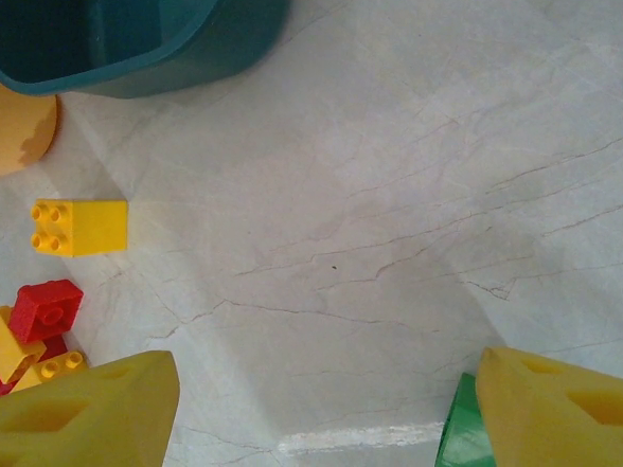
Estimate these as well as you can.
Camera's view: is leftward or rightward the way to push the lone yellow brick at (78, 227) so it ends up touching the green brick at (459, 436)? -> Rightward
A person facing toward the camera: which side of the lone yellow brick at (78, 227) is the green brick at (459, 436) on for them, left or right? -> Left
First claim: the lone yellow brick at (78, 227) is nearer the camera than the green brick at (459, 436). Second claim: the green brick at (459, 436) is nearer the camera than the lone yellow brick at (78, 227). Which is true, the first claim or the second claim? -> The second claim
